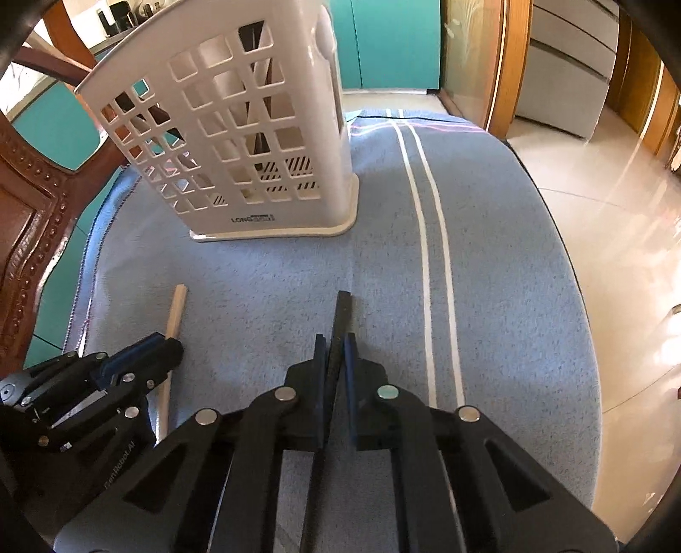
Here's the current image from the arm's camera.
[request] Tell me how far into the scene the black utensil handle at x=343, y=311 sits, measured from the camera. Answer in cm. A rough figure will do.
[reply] Around 13 centimeters.
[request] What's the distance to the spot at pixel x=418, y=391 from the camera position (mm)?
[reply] Around 104 millimeters.
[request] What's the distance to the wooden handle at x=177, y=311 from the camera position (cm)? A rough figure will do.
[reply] Around 14 centimeters.
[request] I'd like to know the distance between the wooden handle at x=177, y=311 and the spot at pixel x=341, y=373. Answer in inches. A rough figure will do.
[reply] Around 4 inches.
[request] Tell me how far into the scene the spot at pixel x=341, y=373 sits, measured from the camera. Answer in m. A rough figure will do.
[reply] Around 0.11 meters.
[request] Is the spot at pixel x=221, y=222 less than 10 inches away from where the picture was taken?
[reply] Yep.
